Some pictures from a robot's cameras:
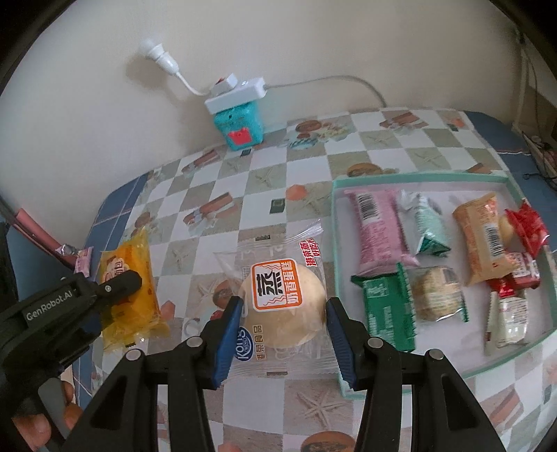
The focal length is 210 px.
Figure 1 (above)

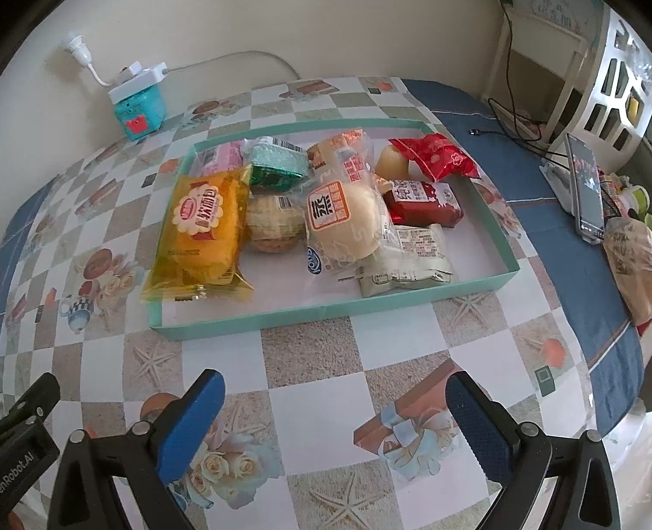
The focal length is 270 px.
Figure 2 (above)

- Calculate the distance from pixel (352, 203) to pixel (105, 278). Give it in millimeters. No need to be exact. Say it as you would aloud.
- two hundred sixty-four millimetres
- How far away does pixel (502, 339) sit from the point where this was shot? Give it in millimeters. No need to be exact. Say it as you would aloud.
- one hundred eighty millimetres
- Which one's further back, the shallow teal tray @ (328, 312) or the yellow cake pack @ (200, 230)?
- the shallow teal tray
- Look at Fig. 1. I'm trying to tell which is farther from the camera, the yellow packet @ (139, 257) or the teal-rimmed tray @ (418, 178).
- the teal-rimmed tray
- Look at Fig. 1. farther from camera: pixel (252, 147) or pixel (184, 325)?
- pixel (252, 147)
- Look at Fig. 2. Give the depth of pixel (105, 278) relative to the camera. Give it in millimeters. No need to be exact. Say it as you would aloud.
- two hundred sixteen millimetres
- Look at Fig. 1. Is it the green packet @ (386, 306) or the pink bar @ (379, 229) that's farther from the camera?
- the pink bar
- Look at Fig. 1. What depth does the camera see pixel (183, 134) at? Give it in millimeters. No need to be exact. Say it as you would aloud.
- four hundred twenty-nine millimetres
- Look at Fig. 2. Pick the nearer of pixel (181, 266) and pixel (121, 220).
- pixel (181, 266)
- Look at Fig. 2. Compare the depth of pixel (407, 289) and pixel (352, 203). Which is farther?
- pixel (407, 289)
